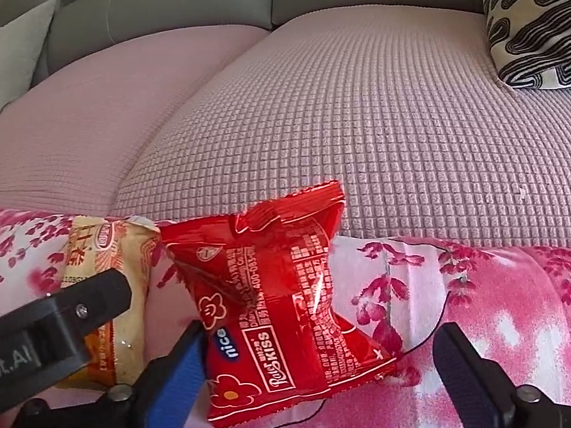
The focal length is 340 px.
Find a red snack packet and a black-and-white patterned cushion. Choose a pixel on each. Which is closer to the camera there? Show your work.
Red snack packet: at (255, 272), depth ~ 9.8 cm
Black-and-white patterned cushion: at (553, 25), depth ~ 19.9 cm
Depths: 9.8 < 19.9
Answer: red snack packet
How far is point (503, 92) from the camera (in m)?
0.230
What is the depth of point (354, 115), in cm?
23.3
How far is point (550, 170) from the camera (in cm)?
18.3
